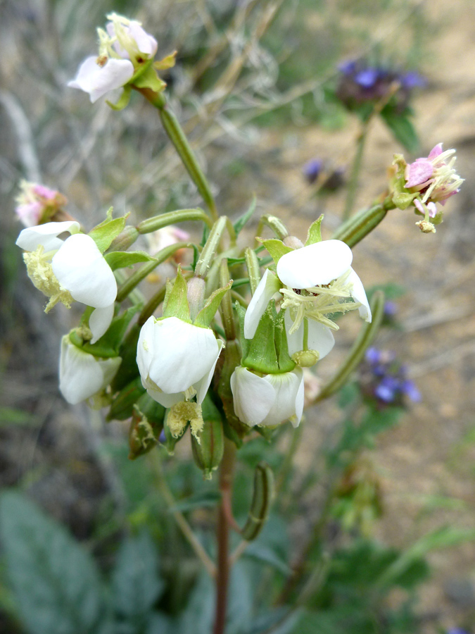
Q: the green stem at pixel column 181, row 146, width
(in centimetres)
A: about 0.2 cm
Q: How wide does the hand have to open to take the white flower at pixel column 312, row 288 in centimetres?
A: about 1.3 cm
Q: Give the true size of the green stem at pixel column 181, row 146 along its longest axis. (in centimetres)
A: about 2.0 cm
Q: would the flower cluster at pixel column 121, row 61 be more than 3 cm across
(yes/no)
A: no
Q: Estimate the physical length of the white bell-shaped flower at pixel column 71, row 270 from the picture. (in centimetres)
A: about 1.4 cm
